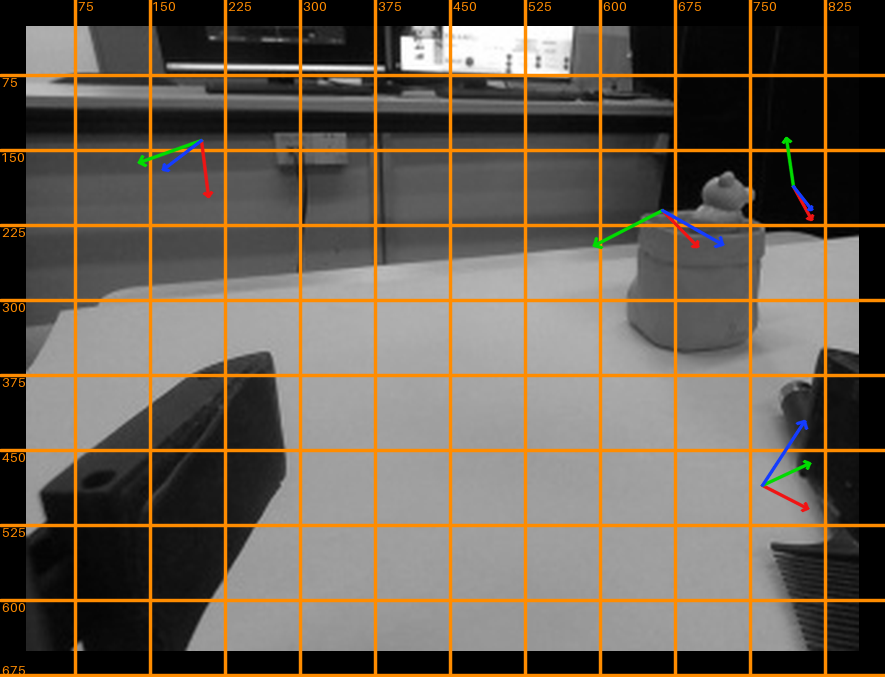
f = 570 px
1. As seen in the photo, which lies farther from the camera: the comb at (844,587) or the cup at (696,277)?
cup
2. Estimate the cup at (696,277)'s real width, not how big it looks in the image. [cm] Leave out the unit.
7.6
